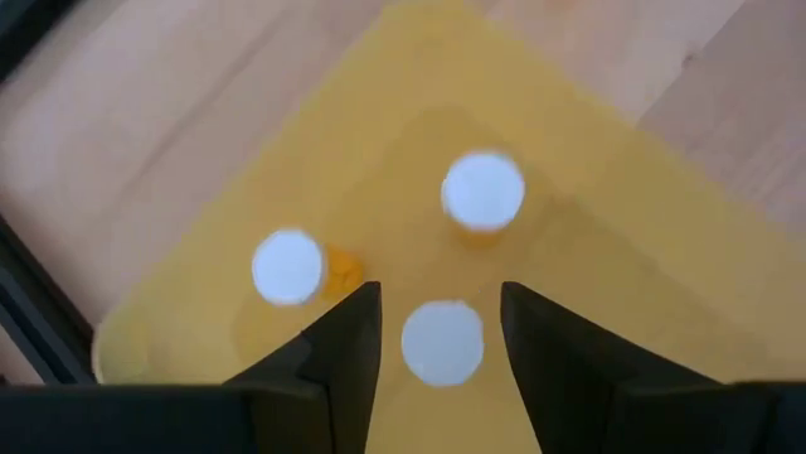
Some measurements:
**I'd like the distance from the camera to the round white cap located at <443, 336>. [centimetres]**
12.8 cm

**How wide do my fingers need to spread to hold the round white cap located at <443, 336>, in centimetres?**
2.5 cm

